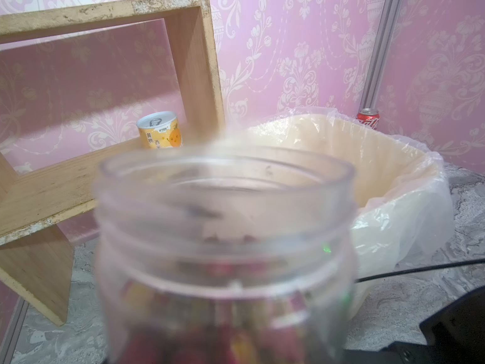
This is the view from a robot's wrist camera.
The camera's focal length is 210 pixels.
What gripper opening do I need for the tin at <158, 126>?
Roughly 68 mm
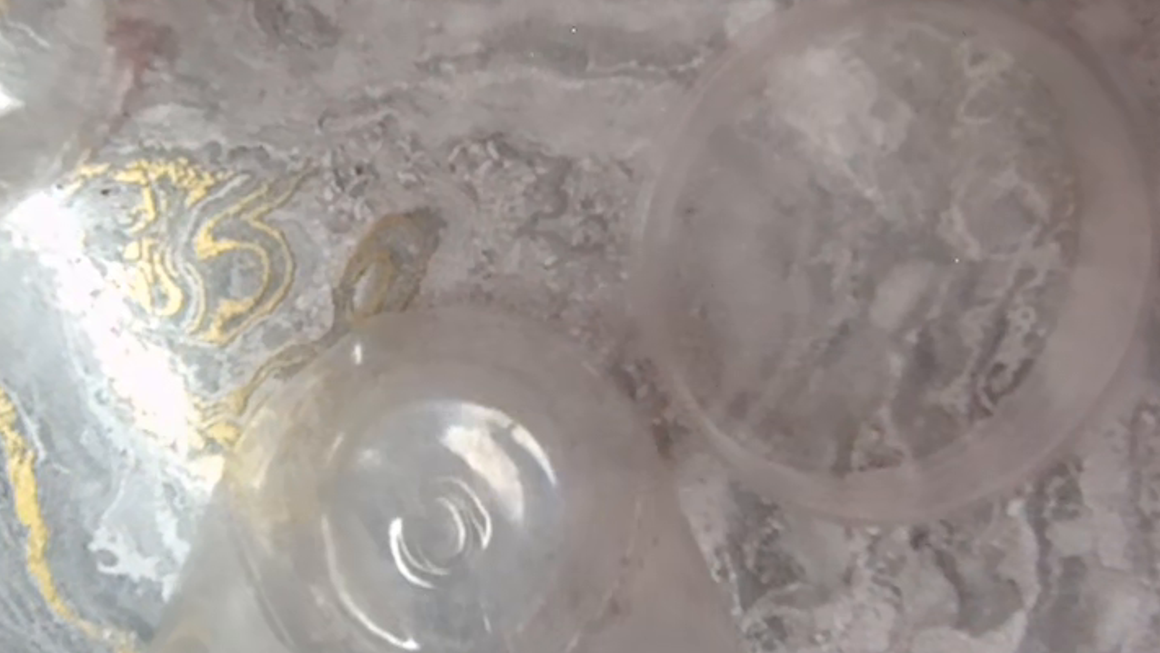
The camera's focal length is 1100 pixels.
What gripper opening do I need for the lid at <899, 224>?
Roughly 73 mm
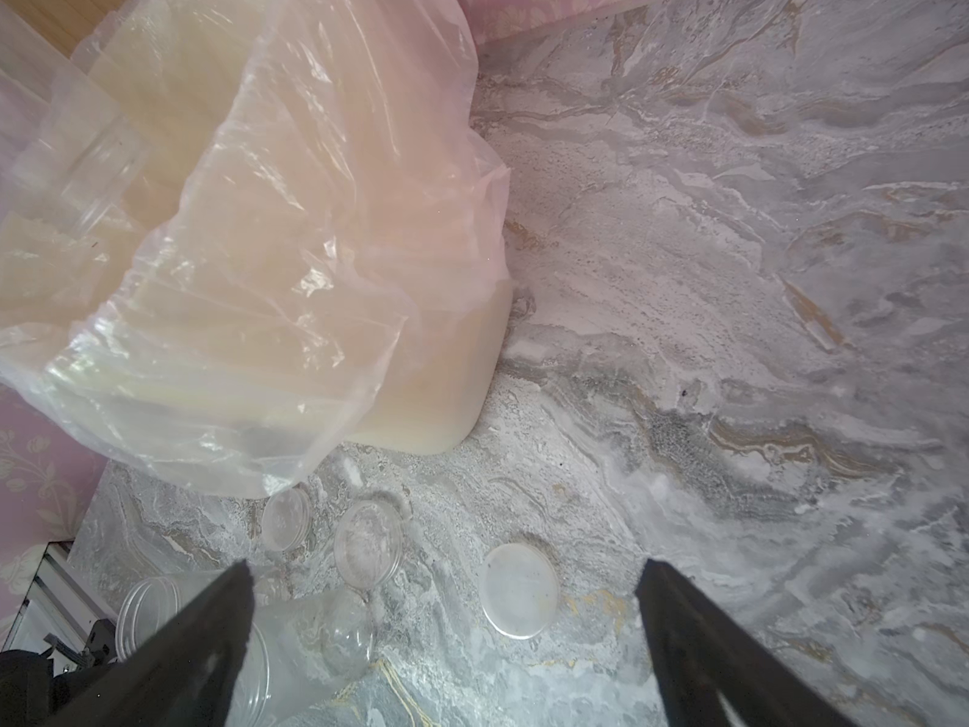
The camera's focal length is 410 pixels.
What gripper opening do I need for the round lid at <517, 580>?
Roughly 56 mm
